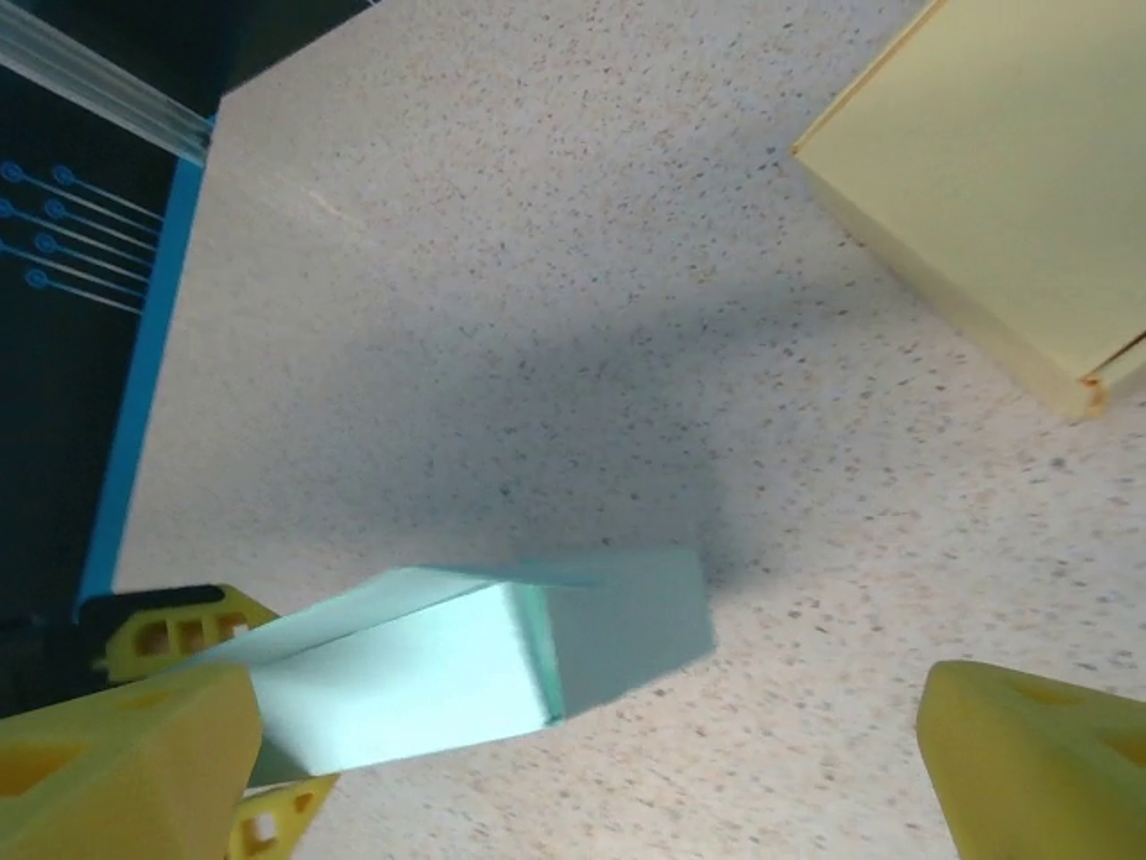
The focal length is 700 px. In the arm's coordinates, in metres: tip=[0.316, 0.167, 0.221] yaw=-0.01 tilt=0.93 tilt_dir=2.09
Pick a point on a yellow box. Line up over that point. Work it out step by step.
Yellow box: at (1005, 197)
Where the gripper would land: (907, 670)
Offset right in the picture ~ 0.060 m
Offset up in the picture ~ 0.154 m
Picture right, in the arm's axes = (cos(yaw), sin(yaw)) = (cos(-0.01), sin(-0.01)) = (1.000, -0.010)
Picture up, in the arm's axes = (-sin(yaw), cos(yaw)) = (0.010, 1.000)
Move = offset right * picture right + offset up * picture up = 0.060 * (1.000, -0.010) + 0.154 * (0.010, 1.000) = (0.062, 0.153) m
New position = tip + move = (0.316, 0.167) + (0.062, 0.153) = (0.378, 0.320) m
Length of the move = sqrt(0.062**2 + 0.153**2) = 0.165 m
Lined up before the move (within 0.02 m)? 0.165 >= 0.02, so no
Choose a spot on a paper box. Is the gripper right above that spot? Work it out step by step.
Paper box: at (484, 660)
Where the gripper would land: (907, 670)
Offset right in the picture ~ -0.073 m
Offset up in the picture ~ 0.005 m
Picture right, in the arm's axes = (cos(yaw), sin(yaw)) = (cos(-0.01), sin(-0.01)) = (1.000, -0.010)
Picture up, in the arm's axes = (-sin(yaw), cos(yaw)) = (0.010, 1.000)
Move = offset right * picture right + offset up * picture up = -0.073 * (1.000, -0.010) + 0.005 * (0.010, 1.000) = (-0.073, 0.006) m
New position = tip + move = (0.316, 0.167) + (-0.073, 0.006) = (0.243, 0.173) m
Length of the move = sqrt((-0.073)**2 + 0.006**2) = 0.073 m
Lined up (within 0.02 m)? 0.073 >= 0.02, so no
